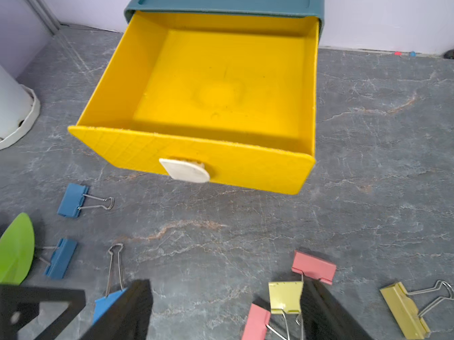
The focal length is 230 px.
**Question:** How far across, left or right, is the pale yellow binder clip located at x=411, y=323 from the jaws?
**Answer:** Right by 210 millimetres.

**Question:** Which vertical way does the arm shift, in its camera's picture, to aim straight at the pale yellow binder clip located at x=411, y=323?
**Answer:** Down.

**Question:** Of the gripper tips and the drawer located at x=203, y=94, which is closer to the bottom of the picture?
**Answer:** The gripper tips.

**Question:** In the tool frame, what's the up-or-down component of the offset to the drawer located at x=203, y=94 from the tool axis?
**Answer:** Up by 44 millimetres.

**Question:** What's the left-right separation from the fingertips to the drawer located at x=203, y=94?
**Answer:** Left by 25 millimetres.

